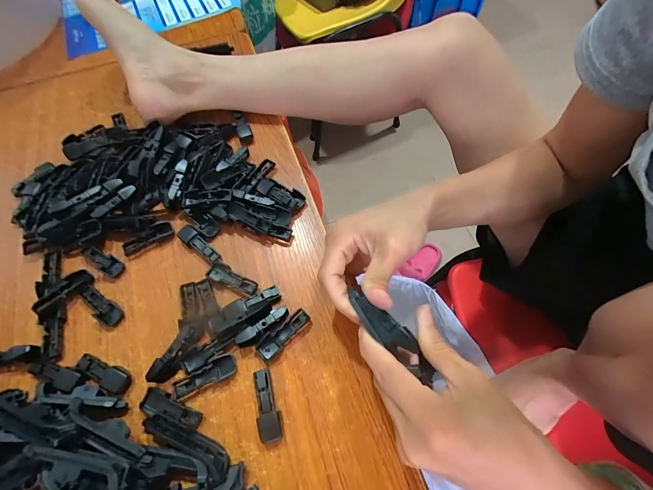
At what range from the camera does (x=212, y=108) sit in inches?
14.89

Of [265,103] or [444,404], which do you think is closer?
[444,404]

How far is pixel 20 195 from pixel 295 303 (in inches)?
13.56

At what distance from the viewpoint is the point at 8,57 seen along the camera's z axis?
0.49m

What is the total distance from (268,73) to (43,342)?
1.143ft

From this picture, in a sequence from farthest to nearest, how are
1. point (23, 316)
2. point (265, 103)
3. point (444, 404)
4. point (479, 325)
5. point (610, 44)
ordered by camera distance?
point (479, 325), point (265, 103), point (23, 316), point (610, 44), point (444, 404)

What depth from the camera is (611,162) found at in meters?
0.28

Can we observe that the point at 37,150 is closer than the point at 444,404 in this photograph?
No

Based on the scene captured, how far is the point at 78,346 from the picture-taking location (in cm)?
27.5

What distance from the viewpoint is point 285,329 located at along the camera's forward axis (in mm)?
265

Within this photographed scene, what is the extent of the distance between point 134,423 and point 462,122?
1.397 feet

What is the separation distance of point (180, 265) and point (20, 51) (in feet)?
1.70

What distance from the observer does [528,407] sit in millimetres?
378

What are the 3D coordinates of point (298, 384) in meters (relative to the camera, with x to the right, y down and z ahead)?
(-0.023, 0.114, 0.251)

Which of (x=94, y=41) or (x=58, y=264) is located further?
(x=94, y=41)

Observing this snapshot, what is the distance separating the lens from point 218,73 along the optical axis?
362mm

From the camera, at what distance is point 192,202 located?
0.32 meters

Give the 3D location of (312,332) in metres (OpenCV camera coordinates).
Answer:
(-0.012, 0.076, 0.268)

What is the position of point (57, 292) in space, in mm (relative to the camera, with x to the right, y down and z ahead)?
(-252, 44, 287)

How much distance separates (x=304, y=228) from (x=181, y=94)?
8.88 inches

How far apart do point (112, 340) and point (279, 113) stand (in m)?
0.30

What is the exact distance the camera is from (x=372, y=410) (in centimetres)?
23.8

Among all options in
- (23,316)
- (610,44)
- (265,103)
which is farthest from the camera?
(265,103)
